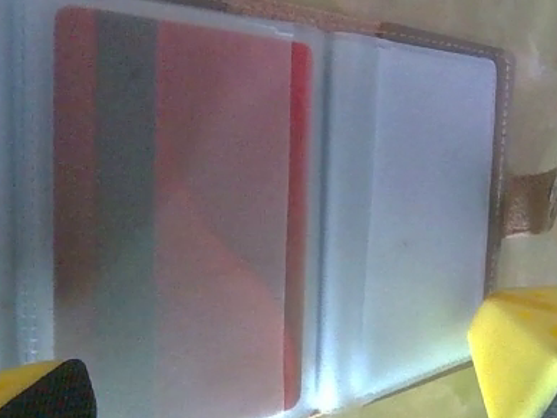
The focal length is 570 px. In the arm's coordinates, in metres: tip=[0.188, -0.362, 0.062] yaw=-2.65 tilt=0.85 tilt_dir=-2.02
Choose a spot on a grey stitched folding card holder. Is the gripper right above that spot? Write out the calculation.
Grey stitched folding card holder: pixel (221, 196)
Spot straight below the gripper: (248, 308)
Error right in the image ~ -0.007 m
Error up in the image ~ 0.025 m
Image right, in the arm's axes = (cos(yaw), sin(yaw)) = (cos(-2.65), sin(-2.65)) = (-0.882, -0.472)
Image up, in the arm's axes = (-sin(yaw), cos(yaw)) = (0.472, -0.882)
Move = error right * image right + error up * image up = -0.007 * (-0.882, -0.472) + 0.025 * (0.472, -0.882) = (0.018, -0.019) m
Goal = tip + move = (0.188, -0.362) + (0.018, -0.019) = (0.206, -0.381) m
Length of the move = sqrt(0.018**2 + (-0.019)**2) = 0.026 m
Lined up (within 0.02 m)? 0.026 >= 0.02, so no
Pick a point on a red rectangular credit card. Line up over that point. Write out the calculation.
Red rectangular credit card: pixel (183, 119)
Spot straight below the gripper: (248, 308)
Error right in the image ~ -0.015 m
Error up in the image ~ 0.041 m
Image right, in the arm's axes = (cos(yaw), sin(yaw)) = (cos(-2.65), sin(-2.65)) = (-0.882, -0.472)
Image up, in the arm's axes = (-sin(yaw), cos(yaw)) = (0.472, -0.882)
Move = error right * image right + error up * image up = -0.015 * (-0.882, -0.472) + 0.041 * (0.472, -0.882) = (0.033, -0.029) m
Goal = tip + move = (0.188, -0.362) + (0.033, -0.029) = (0.221, -0.391) m
Length of the move = sqrt(0.033**2 + (-0.029)**2) = 0.044 m
Lined up before moving (within 0.02 m)? 0.044 >= 0.02, so no
